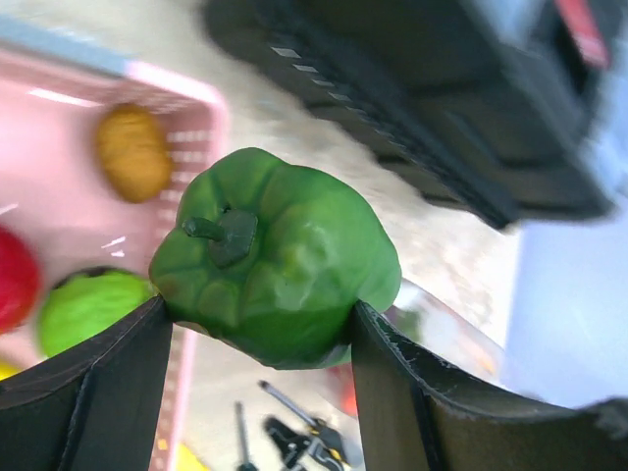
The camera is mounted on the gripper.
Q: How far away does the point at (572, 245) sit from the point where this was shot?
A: 78.6cm.
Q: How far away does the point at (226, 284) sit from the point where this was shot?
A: 12.3cm.
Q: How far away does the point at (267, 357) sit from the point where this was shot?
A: 12.7cm.
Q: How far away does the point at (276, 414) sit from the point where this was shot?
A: 46.1cm.
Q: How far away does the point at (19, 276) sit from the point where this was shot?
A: 22.8cm.
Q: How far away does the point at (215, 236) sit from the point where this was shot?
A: 12.1cm.
